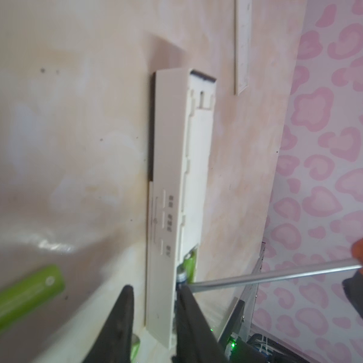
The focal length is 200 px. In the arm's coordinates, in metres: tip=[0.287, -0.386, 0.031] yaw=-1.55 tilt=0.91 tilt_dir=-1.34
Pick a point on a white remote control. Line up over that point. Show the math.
White remote control: pixel (171, 175)
Going straight down, the gripper lands at: (117, 274)
Error right in the image ≈ 0.024 m
Error up in the image ≈ 0.049 m
Image right, in the arm's axes = (cos(yaw), sin(yaw)) = (cos(-1.55), sin(-1.55)) = (0.021, -1.000)
Image up, in the arm's axes = (-sin(yaw), cos(yaw)) = (1.000, 0.021)
Move = error right × image right + error up × image up = 0.024 × (0.021, -1.000) + 0.049 × (1.000, 0.021) = (0.050, -0.023) m
Goal = tip + move = (0.287, -0.386) + (0.050, -0.023) = (0.337, -0.409) m
Length of the move = √(0.050² + (-0.023)²) = 0.055 m
Lined up already (within 0.02 m)? 0.055 ≥ 0.02, so no
